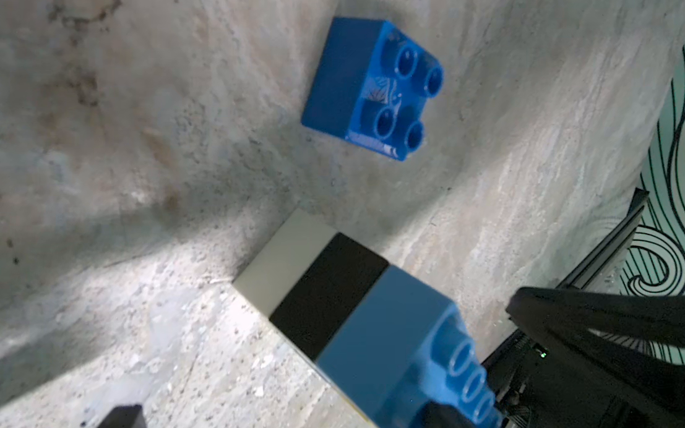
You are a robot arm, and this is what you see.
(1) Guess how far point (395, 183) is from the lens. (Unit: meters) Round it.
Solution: 0.17
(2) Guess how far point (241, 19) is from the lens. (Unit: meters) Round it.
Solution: 0.10
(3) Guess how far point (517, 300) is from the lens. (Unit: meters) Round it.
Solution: 0.19
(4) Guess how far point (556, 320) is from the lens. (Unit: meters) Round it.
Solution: 0.18
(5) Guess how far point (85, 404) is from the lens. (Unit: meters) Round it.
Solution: 0.10
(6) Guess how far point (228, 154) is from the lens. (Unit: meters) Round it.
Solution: 0.11
